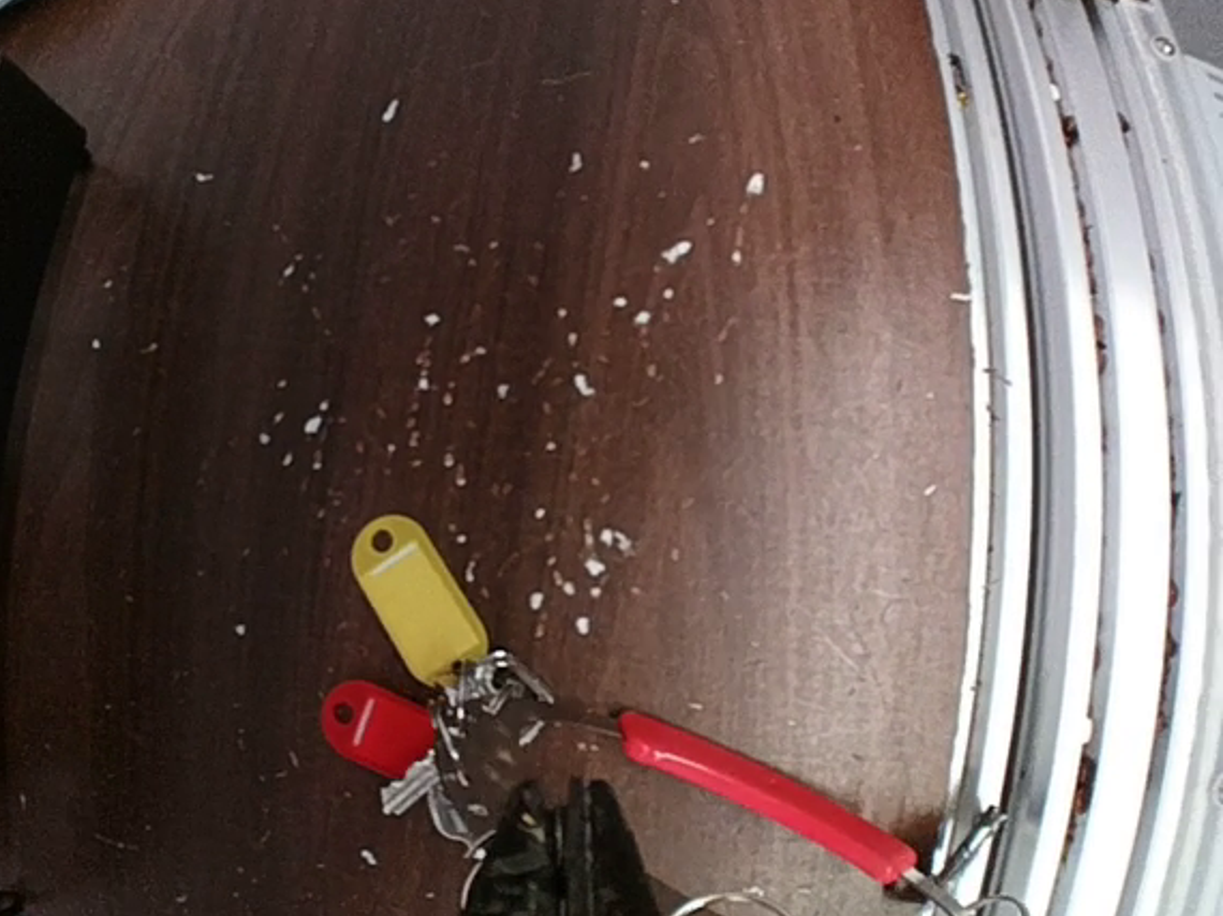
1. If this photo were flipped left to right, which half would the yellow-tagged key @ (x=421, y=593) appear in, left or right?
right
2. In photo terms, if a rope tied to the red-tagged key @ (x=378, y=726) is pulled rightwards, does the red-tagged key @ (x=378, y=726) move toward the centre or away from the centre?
toward the centre
